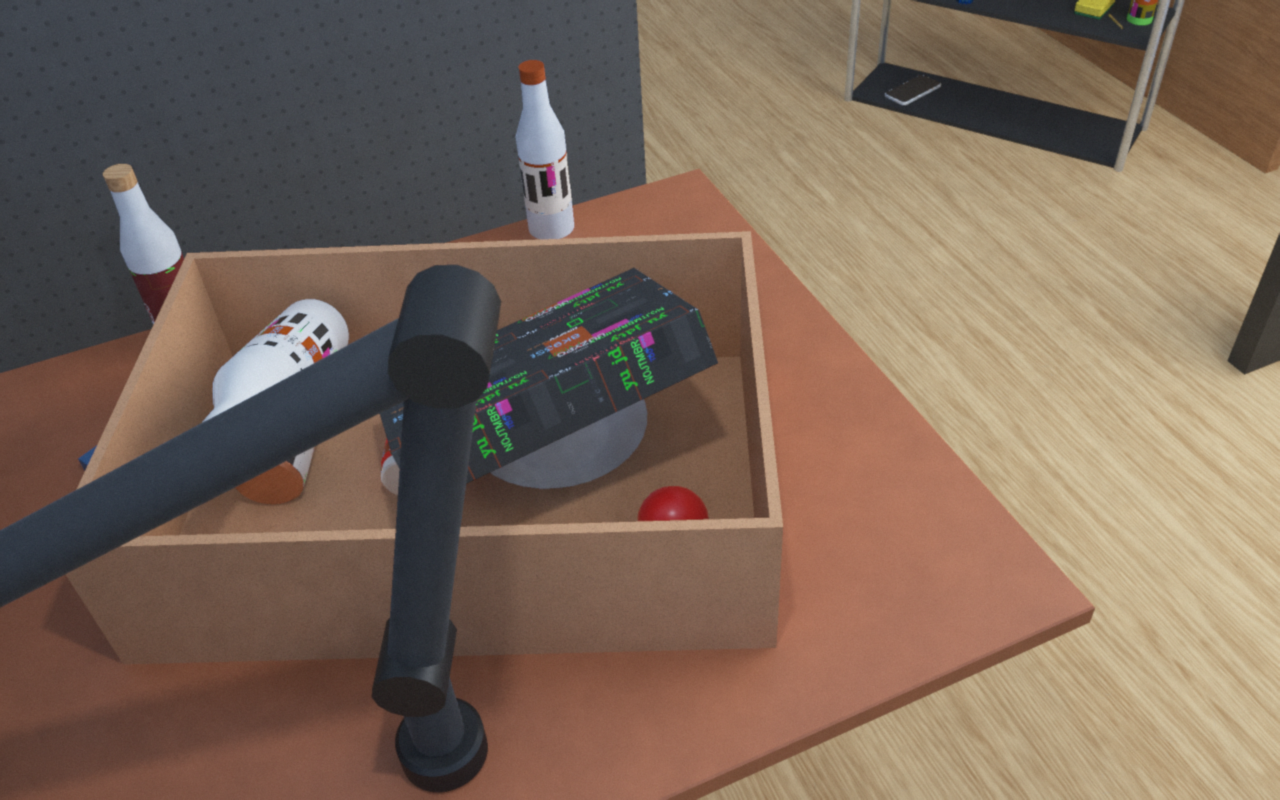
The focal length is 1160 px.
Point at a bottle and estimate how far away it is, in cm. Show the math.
Location: (144, 240)
Edges: (120, 250), (169, 228)
Size in pixels = sqrt((169 - 120)**2 + (250 - 228)**2) = 54 px
Physical size ~ 5.8 cm
Distance from the camera = focal length * physical size / size in pixels = 1160 * 5.8 / 54 = 124.6 cm
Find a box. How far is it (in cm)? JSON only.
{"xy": [578, 367], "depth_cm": 101.1}
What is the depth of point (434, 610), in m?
0.813
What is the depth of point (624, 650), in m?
1.052
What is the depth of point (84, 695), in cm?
104.9
